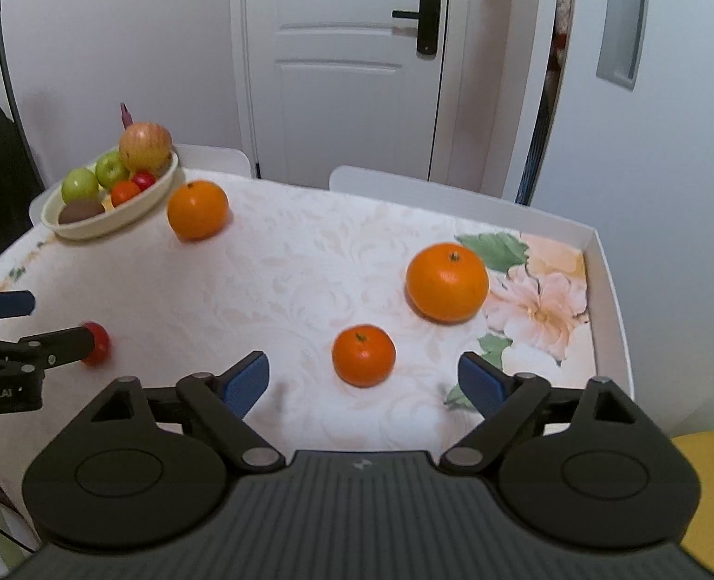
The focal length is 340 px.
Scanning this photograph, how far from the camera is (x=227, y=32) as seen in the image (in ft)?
3.31

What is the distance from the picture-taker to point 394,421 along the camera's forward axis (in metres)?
0.19

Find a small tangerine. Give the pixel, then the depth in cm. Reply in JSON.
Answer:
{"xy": [363, 356], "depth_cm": 18.9}

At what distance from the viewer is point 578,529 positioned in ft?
0.11

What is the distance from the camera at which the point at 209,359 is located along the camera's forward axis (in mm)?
213

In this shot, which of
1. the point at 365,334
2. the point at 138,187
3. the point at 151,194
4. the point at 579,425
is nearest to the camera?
the point at 579,425

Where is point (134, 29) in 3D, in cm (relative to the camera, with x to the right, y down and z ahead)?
(-67.6, -77.0, 64.7)

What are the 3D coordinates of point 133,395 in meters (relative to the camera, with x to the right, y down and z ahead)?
(-0.058, 0.028, 0.073)

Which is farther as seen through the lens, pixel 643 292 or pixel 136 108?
pixel 136 108

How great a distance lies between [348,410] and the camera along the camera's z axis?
0.19 metres

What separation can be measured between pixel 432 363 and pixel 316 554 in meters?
0.19

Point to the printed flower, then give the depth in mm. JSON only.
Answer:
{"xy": [538, 305], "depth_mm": 254}

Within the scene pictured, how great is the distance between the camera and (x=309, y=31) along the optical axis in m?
0.97

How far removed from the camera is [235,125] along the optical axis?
1.30m

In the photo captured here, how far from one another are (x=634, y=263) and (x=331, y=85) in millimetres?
1129

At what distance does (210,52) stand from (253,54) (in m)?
0.18

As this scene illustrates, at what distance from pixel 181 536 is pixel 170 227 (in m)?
0.34

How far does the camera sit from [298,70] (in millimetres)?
1089

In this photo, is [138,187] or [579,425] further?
[138,187]

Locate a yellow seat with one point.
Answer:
[705,491]
